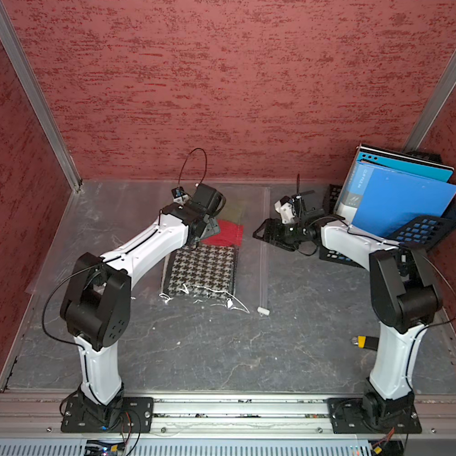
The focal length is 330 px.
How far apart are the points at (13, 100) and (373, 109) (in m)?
1.05
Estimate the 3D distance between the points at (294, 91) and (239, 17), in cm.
26.6
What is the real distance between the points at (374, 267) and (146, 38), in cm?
77.3
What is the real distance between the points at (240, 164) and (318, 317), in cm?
57.9
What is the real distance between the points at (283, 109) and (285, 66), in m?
0.14
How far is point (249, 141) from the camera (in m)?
1.11
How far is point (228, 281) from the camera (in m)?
0.92
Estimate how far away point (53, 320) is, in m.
0.90
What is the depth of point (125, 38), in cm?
86.1
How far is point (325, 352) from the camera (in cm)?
85.0
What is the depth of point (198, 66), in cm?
91.7
